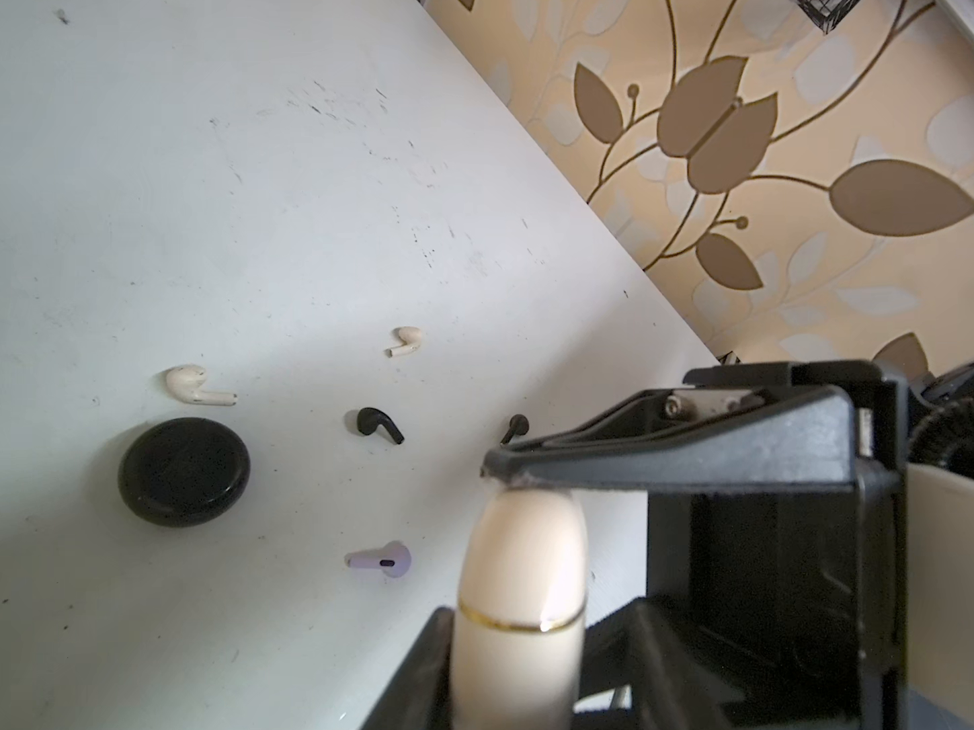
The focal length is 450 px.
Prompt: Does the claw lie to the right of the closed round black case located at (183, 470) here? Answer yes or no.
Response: Yes

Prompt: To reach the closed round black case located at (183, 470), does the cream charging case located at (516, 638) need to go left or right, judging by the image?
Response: Left

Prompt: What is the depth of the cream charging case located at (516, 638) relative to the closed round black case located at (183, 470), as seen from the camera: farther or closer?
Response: Closer

